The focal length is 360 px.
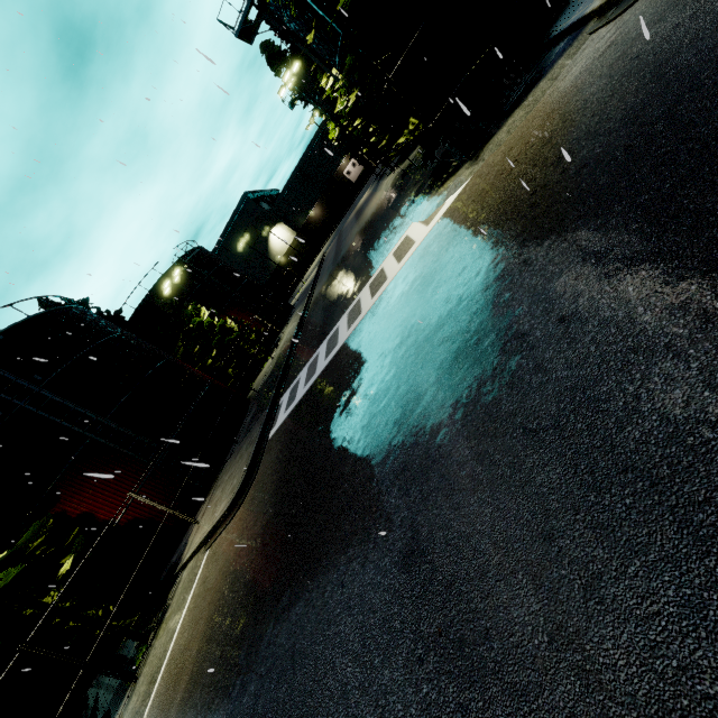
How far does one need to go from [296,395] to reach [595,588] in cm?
1200

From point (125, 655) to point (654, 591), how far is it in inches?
727

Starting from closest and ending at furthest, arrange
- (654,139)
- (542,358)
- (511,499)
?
(511,499) → (542,358) → (654,139)

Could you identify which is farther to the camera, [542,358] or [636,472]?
[542,358]

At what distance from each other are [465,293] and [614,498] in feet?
14.1

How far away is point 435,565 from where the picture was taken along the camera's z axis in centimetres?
351

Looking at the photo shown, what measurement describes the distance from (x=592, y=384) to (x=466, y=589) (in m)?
2.09

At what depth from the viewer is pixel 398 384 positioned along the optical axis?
651 centimetres

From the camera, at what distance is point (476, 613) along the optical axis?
2.90m

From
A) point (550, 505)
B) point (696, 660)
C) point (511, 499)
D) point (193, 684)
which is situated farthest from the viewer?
point (193, 684)

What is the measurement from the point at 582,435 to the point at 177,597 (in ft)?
44.4

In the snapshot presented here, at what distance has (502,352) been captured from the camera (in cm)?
446

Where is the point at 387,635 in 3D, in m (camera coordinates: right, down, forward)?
(0.28, 2.73, 3.54)

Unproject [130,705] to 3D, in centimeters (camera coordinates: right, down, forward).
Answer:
(-595, 902, 936)

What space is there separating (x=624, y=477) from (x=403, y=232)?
1227cm

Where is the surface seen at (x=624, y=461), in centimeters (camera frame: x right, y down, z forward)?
(191, 74, 258)

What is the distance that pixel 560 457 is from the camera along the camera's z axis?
9.92 ft

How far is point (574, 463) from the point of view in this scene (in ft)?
9.46

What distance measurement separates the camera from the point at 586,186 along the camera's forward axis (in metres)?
4.89

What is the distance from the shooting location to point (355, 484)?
5.84m

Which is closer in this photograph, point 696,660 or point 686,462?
point 696,660

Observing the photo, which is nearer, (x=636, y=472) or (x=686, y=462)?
(x=686, y=462)

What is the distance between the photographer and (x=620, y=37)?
6586 mm
